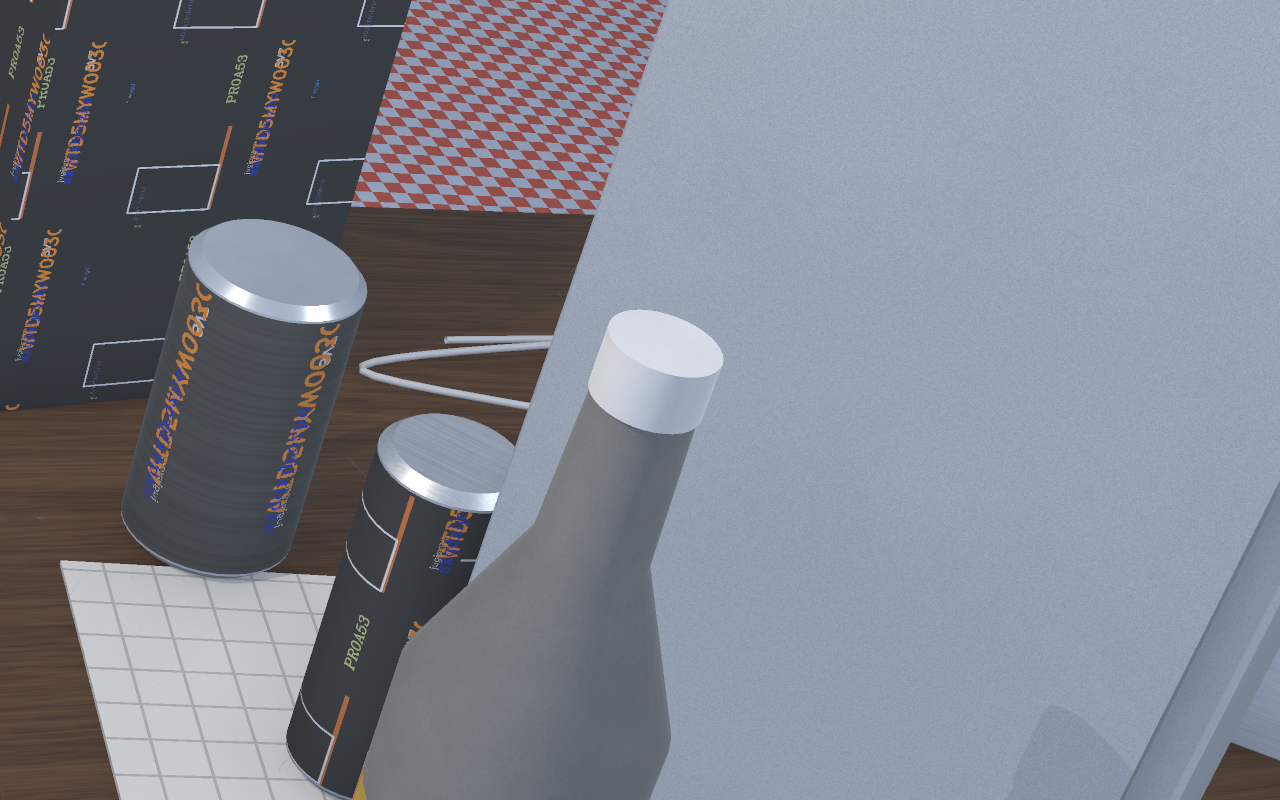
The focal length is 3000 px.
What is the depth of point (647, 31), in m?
3.872
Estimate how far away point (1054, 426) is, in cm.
83.0
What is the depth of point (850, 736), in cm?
89.5
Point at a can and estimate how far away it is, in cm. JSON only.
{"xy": [242, 397], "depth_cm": 107.1}
